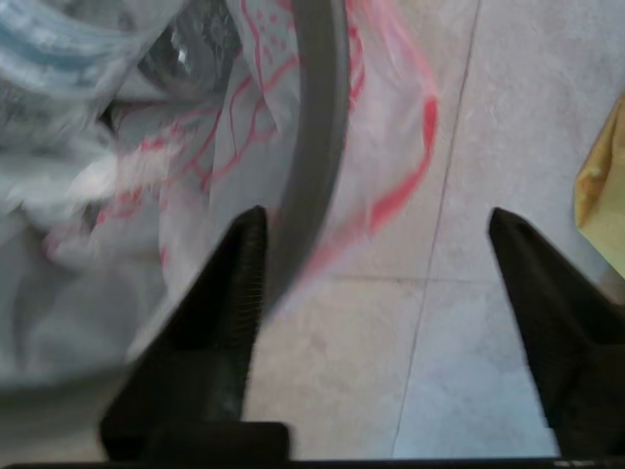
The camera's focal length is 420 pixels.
Between the surface at (470,433) and the surface at (468,159), what's closest to the camera?
the surface at (468,159)
What's the range from the camera to the surface at (515,357)?
0.53 metres
I need the actual distance from the surface at (614,251) to the surface at (468,159), not the on-screen one.
0.18 metres
